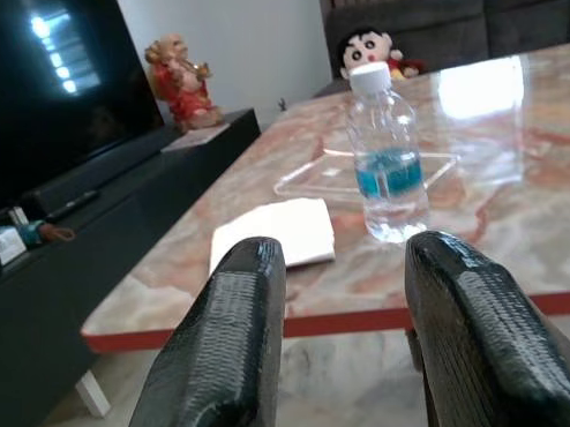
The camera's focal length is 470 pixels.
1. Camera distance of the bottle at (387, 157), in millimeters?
The camera is 351 mm from the bottle at (387, 157).
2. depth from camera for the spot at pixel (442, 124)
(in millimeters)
655 mm, roughly.
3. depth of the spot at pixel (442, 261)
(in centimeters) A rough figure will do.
Its depth is about 8 cm.
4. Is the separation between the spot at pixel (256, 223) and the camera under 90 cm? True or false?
true
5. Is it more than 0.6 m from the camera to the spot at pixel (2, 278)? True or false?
true
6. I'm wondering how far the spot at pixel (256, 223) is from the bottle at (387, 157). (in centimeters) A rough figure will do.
It comes to 15 cm.
